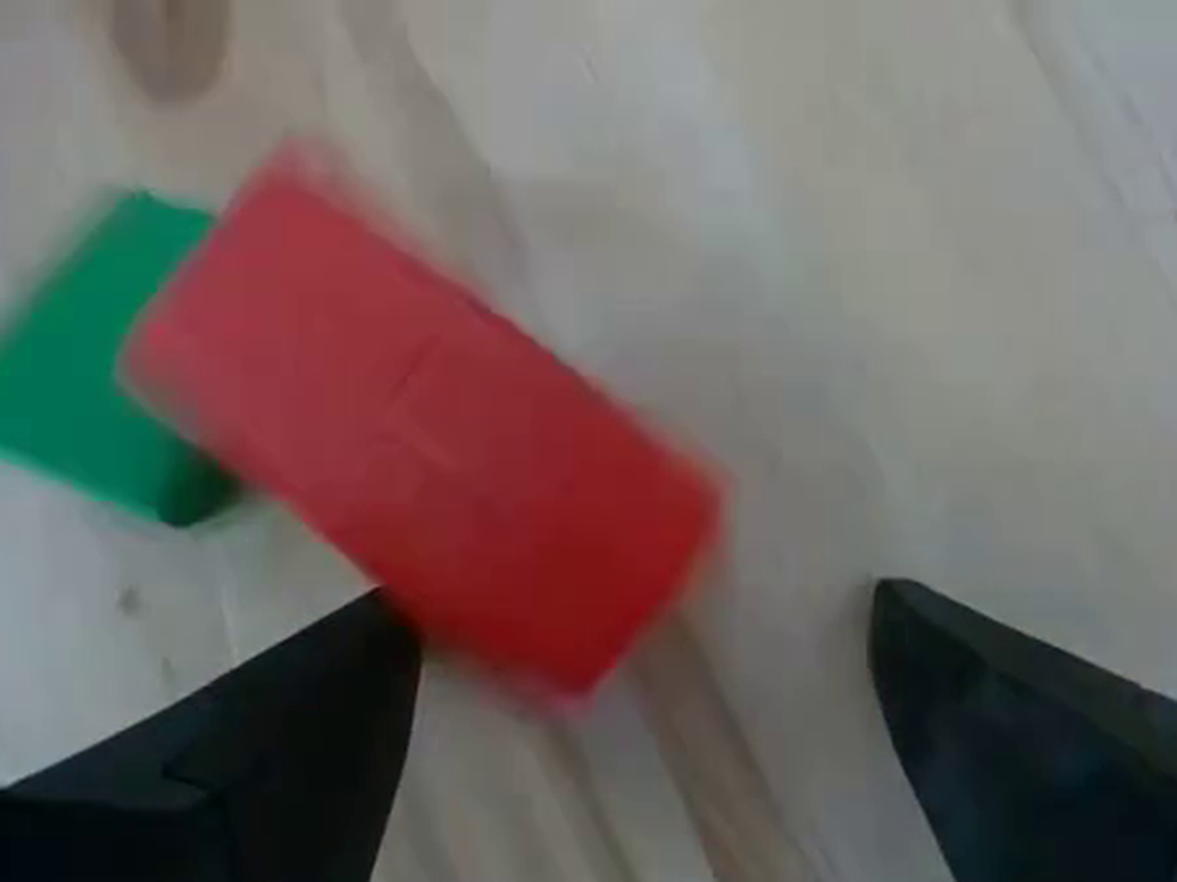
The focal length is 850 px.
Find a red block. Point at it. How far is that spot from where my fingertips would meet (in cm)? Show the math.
Where the fingertips would meet: at (658, 625), depth ≈ 11.0 cm
Red block: at (369, 392), depth ≈ 7.9 cm
Ahead = object depth - fingertip depth = 7.9 - 11.0 = -3.1 cm
Right of the fingertips ≈ -3.0 cm
Down from the fingertips ≈ -2.7 cm
Distance = √(ahead² + right² + down²) = √((-3.1)² + (-3.0)² + (-2.7)²) = 5.1 cm
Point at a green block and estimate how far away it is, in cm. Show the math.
Position in the image: (37, 403)
Edge pixels: (67, 480), (183, 207)
Span in pixels = √((183 - 67)² + (480 - 207)²) = 297 px
Physical span ≈ 3.2 cm
Distance from the camera = focal length × physical span / span in pixels = 850 × 3.2 / 297 = 9.2 cm
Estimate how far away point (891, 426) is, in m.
0.108
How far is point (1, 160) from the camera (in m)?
0.114
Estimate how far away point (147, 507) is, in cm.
8.8
